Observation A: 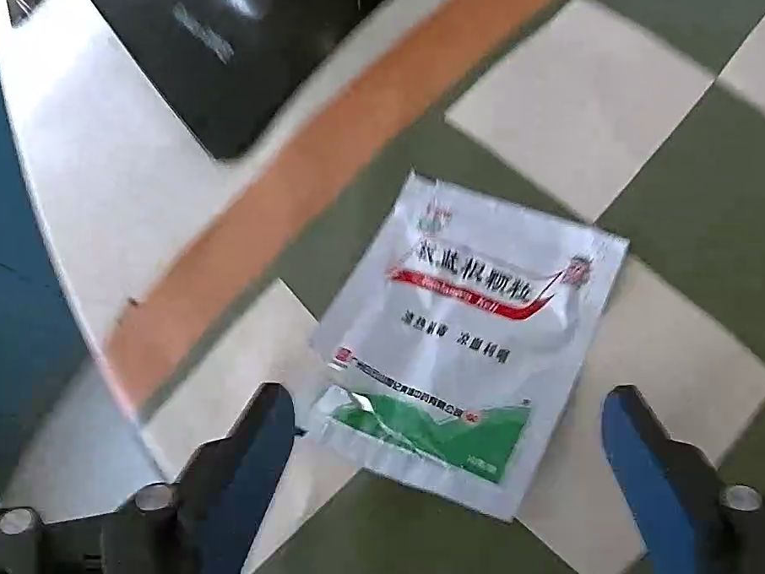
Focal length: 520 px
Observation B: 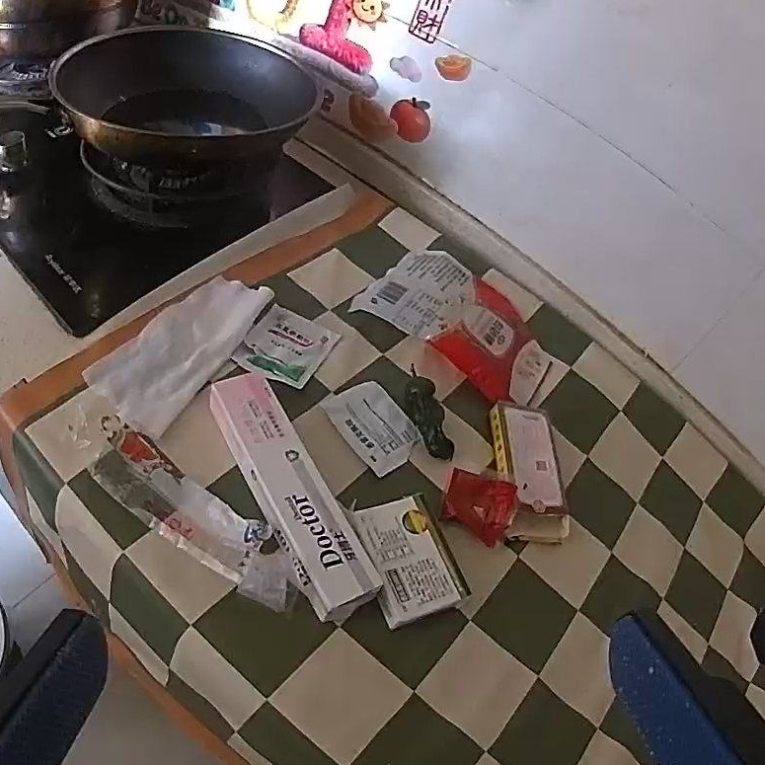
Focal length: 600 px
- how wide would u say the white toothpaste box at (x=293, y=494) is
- 5.3 cm.
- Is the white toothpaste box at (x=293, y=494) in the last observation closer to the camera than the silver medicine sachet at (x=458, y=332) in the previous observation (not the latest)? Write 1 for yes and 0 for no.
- 0
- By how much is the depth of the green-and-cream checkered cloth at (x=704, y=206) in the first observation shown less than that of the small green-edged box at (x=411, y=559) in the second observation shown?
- 31.9 cm.
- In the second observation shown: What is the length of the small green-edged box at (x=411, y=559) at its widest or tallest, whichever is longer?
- 9.7 cm.
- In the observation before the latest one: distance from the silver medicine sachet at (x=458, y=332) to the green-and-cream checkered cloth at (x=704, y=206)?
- 8.3 cm.
